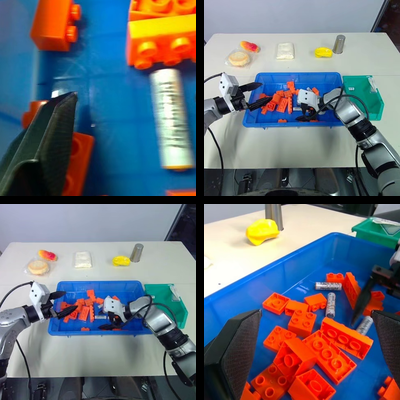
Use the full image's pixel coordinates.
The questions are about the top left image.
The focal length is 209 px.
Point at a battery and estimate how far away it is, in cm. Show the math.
Position in the image: (171, 119)
Opposite edges: (161, 69), (179, 169)
Apparent size = √((179 - 161)² + (169 - 69)²) = 102 px
Physical size ≈ 4.9 cm
Depth = focal length · physical size / apparent size = 209 · 4.9 / 102 = 10.0 cm
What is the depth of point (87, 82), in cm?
11.8
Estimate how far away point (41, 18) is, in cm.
11.7
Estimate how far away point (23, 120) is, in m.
0.098
